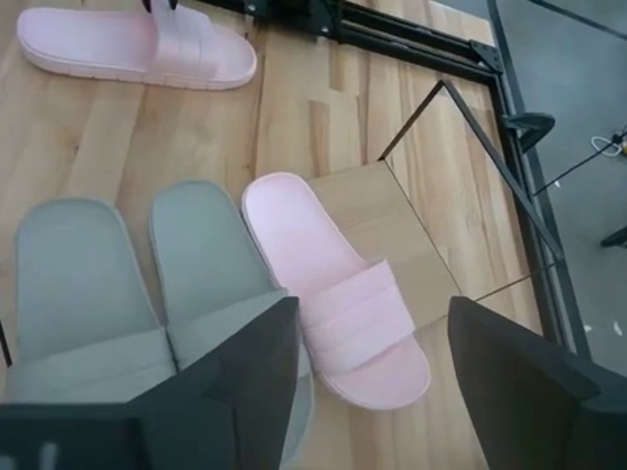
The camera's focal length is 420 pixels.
Along the camera's viewing axis, the spot at [601, 242] is 1.909m out.
Along the camera's viewing axis, the spot at [546, 302] is 0.545m out.
Along the camera's viewing axis, the spot at [363, 310] is 0.362m out.
Along the camera's viewing axis, the spot at [574, 212] is 1.945m out.
Along the camera's viewing axis, the spot at [345, 161] is 0.563m out.
Along the camera's viewing axis, the spot at [210, 146] is 0.512m out.
The distance from the spot at [363, 310] to the spot at [345, 161] is 0.258m.
Going straight from the spot at [210, 146] to the spot at [546, 302] covers 0.476m.
